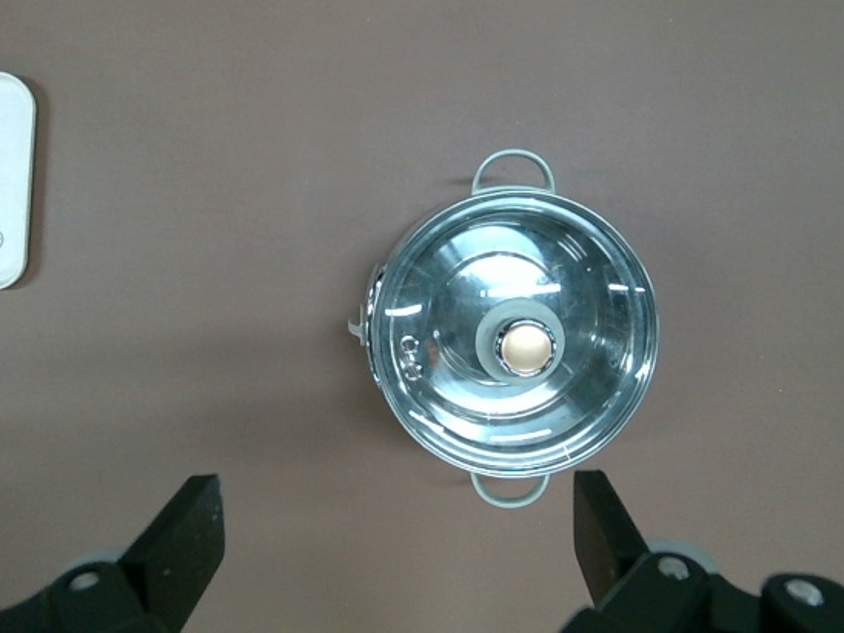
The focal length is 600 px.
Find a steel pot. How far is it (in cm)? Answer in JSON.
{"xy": [504, 328], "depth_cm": 45.5}
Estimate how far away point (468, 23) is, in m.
0.609
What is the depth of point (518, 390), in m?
0.579
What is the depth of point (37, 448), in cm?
61.7
